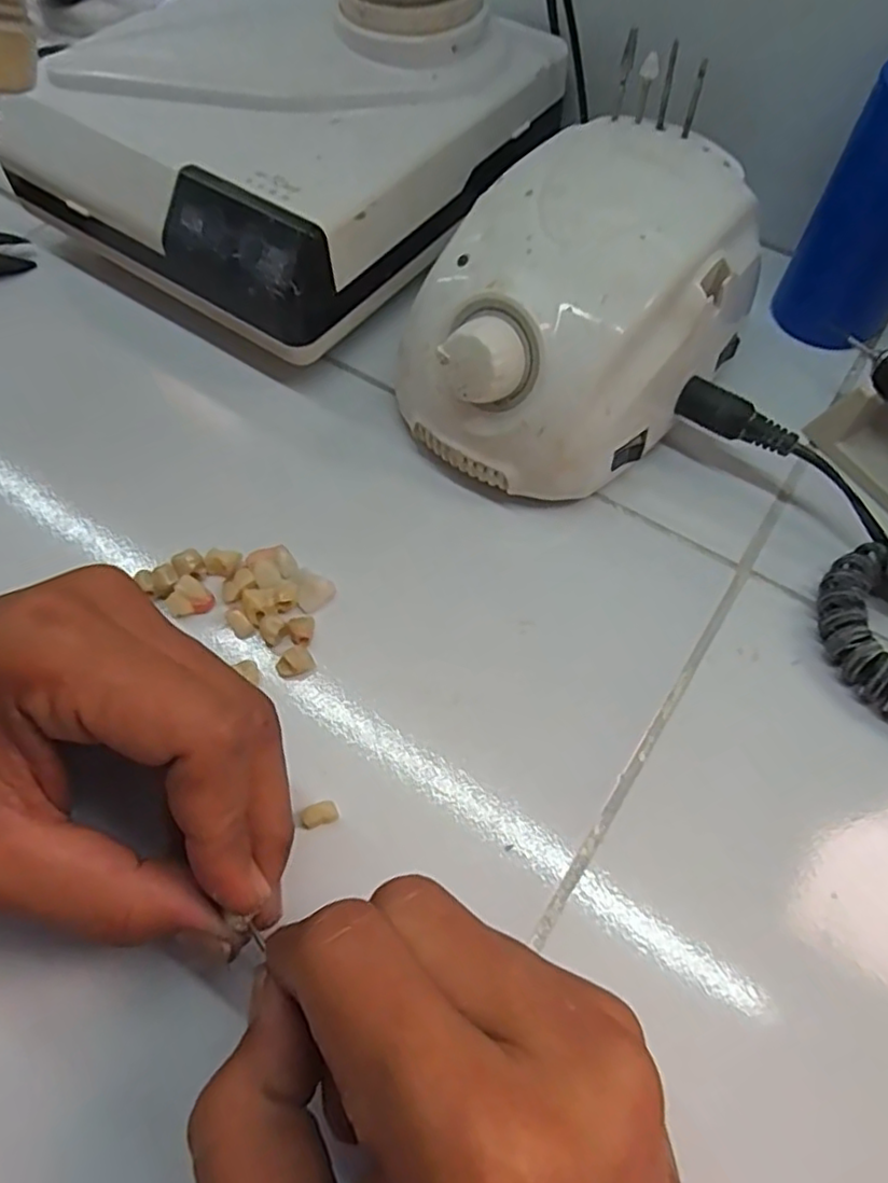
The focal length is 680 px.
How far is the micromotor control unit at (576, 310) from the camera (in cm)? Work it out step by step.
Opposite edges: (718, 145), (450, 467)
Real size ≈ 16.7 cm
Apparent size = √((718 − 450)² + (467 − 145)²) = 419 px
Depth = focal length × real size ÷ apparent size = 680 × 16.7 ÷ 419 = 27.1 cm
